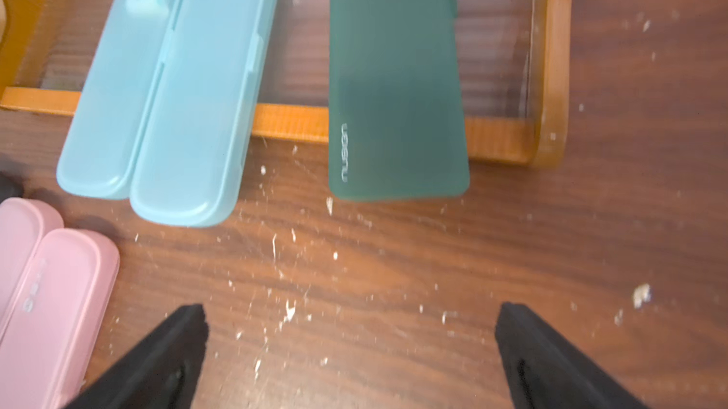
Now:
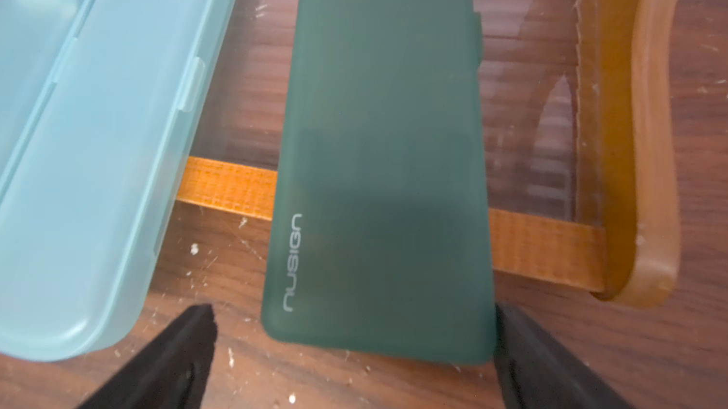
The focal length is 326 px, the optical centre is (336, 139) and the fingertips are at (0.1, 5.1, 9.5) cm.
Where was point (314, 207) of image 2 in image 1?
[354, 119]
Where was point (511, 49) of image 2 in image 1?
[485, 7]
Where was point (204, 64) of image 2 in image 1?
[262, 39]
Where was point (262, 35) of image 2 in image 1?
[298, 16]
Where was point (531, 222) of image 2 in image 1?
[485, 121]
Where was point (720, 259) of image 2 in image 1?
[627, 142]
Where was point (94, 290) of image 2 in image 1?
[209, 186]
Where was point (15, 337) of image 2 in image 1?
[165, 215]
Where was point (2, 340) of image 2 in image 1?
[158, 217]
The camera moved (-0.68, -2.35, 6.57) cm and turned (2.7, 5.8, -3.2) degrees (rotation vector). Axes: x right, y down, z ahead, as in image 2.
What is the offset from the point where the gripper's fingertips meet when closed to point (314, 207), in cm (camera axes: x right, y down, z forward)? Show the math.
Match in image 1: (354, 119)
Lens distortion: small, but non-square pixels can throw off triangulation
Estimated depth: about 11.1 cm
Right of the camera = (x - centre x) * depth / focal length = (314 - 336) * 11.1 / 326 = -0.7 cm
Down from the camera = (y - centre y) * depth / focal length = (207 - 139) * 11.1 / 326 = 2.3 cm
Offset = (right, down, depth) - fingertips = (-0.7, 2.3, 11.1) - (0.1, 5.1, 9.5) = (-0.8, -2.8, 1.6) cm
Would the fingertips close on that exact spot? no
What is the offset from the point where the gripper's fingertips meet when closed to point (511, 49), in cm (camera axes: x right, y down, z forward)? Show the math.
Match in image 1: (485, 7)
Lens distortion: small
Without the rotation = (485, 7) rotated by (-2.7, -5.8, 3.2) degrees = (451, 37)
Shift in x = 451 - 511 = -60 px
Pixels from centre = 451 - 336 = 115 px
Depth = (focal length * move right - pixels from centre * move ahead) / shift = (326 * (-0.68) - 115 * 6.57) / (-60) = (-221.68 - 755.55) / (-60) = -977.23 / (-60) = 16.3 cm
Right of the camera: about 8.7 cm
Down from the camera: about -4.2 cm
Offset = (right, down, depth) - fingertips = (8.7, -4.2, 16.3) - (0.1, 5.1, 9.5) = (8.6, -9.3, 6.8) cm
Would the fingertips close on that exact spot? no
